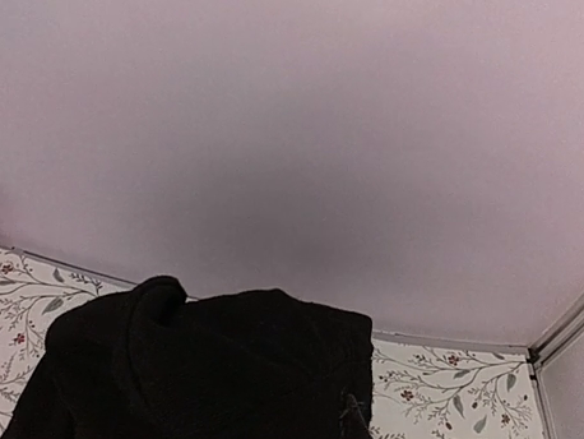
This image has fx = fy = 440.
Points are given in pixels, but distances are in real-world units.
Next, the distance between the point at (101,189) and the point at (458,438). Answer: approximately 49.9 centimetres
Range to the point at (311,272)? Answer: approximately 49.5 centimetres
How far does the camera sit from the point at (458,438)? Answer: approximately 45.2 centimetres
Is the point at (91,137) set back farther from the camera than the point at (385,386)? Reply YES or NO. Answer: NO
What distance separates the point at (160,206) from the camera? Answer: approximately 44.8 centimetres
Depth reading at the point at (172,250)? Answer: approximately 49.1 centimetres
